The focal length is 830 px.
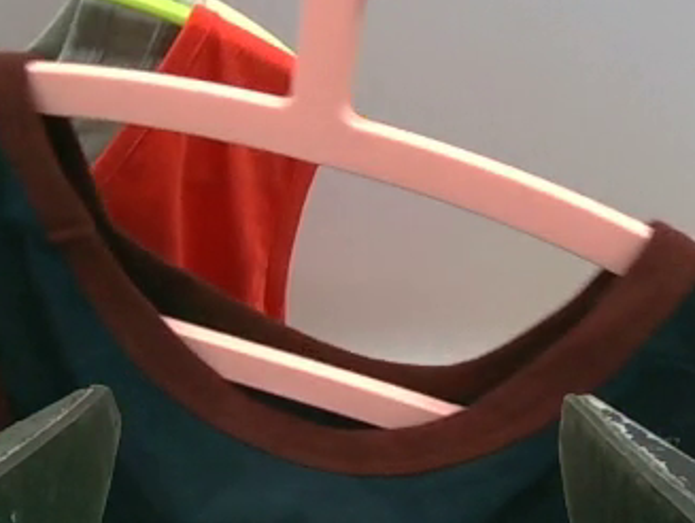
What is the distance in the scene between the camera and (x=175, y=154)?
0.365 metres

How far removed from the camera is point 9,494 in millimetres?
105

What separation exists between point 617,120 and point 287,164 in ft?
1.365

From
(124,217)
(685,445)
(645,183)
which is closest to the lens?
(685,445)

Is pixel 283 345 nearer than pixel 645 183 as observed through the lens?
Yes

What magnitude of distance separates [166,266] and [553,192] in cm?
12.7

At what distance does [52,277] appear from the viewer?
256 millimetres

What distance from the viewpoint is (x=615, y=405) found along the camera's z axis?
24.9 cm

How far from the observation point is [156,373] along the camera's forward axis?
0.266 meters

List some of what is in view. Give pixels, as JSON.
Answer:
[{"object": "pink hanger", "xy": [390, 152]}]

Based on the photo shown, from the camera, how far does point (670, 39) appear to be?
0.651 meters

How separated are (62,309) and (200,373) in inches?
1.84

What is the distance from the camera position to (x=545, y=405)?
251 mm

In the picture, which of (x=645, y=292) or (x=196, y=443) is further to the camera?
(x=196, y=443)

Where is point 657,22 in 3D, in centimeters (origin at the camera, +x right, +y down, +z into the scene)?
(24.3, -18.7, 63.9)

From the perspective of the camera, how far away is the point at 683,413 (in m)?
0.248

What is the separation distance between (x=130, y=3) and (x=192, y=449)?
174 mm

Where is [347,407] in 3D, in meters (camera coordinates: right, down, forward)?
(0.000, 0.047, 0.270)
